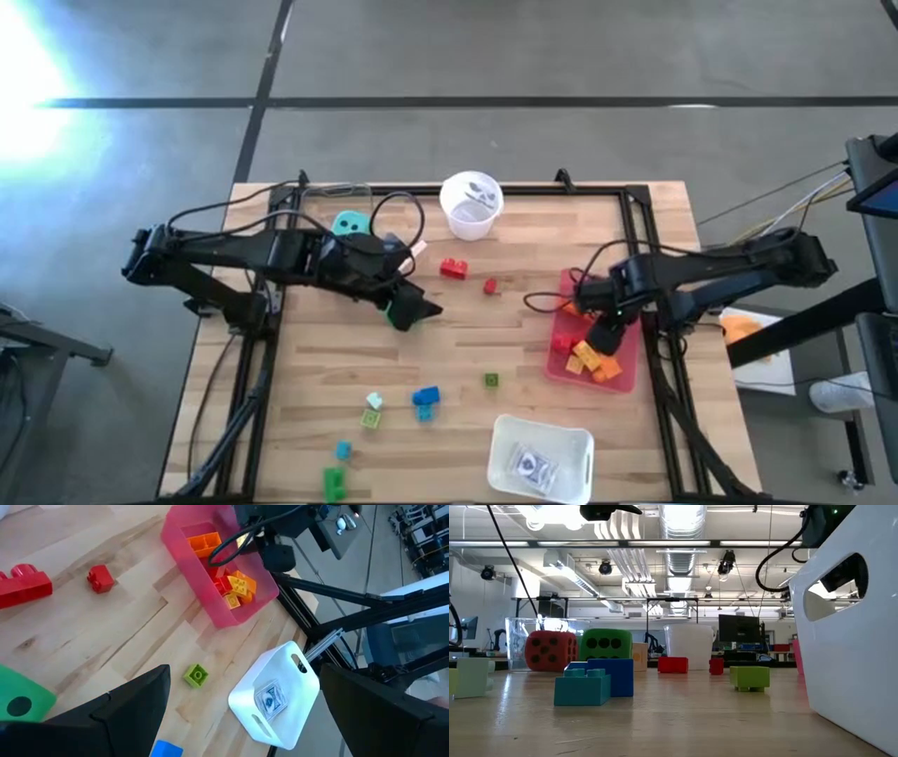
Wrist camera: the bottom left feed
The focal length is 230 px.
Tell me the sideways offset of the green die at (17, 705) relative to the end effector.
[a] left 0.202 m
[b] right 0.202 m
[a]

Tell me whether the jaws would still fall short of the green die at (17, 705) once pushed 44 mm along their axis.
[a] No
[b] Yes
[b]

